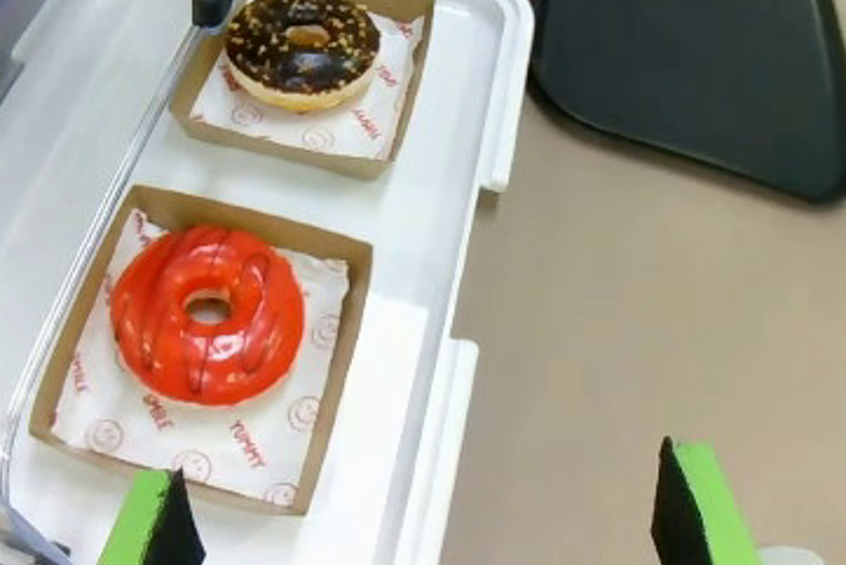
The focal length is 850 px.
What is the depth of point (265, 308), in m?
0.39
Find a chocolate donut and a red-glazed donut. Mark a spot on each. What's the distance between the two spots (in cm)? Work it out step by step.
Chocolate donut: pixel (303, 43), depth: about 50.4 cm
Red-glazed donut: pixel (235, 359), depth: about 38.0 cm
Gap across the image: about 17.2 cm
Depth gap = 50.4 - 38.0 = 12.4 cm
Distance = sqrt(gap across the image^2 + depth gap^2) = sqrt(17.2^2 + 12.4^2) = 21.2 cm
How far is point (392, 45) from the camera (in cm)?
54.1
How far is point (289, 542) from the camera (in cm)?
36.8
